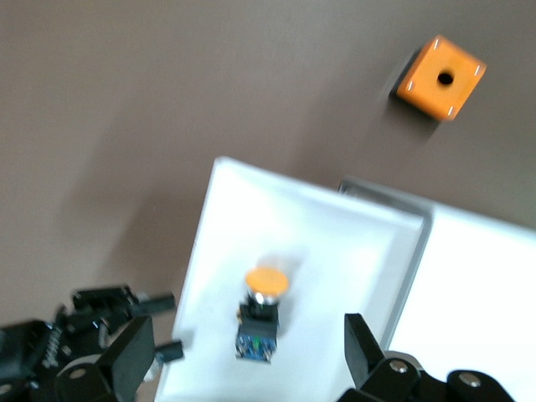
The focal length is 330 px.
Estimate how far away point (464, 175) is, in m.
0.501
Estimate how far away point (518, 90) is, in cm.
47.6
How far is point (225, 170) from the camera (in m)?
0.287
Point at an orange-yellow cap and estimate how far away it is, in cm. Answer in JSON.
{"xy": [266, 280], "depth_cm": 29.9}
